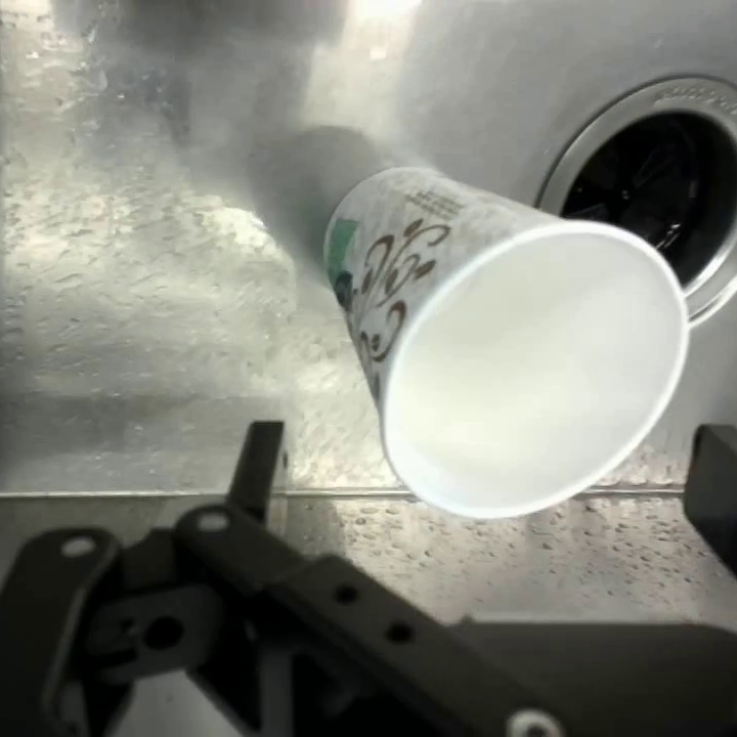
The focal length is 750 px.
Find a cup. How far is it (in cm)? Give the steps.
Pixel: (500, 359)
Edge pixels: (441, 507), (532, 210)
Apparent size = √((532 − 441)² + (507 − 210)²) = 311 px
Physical size ≈ 8.3 cm
Distance from the camera = focal length × physical size / apparent size = 750 × 8.3 / 311 = 20.0 cm
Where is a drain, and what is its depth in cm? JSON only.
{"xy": [658, 193], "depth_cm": 33.0}
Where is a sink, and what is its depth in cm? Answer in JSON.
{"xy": [112, 347], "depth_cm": 28.0}
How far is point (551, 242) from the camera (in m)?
0.178
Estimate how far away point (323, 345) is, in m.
0.302
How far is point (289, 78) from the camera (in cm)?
25.0
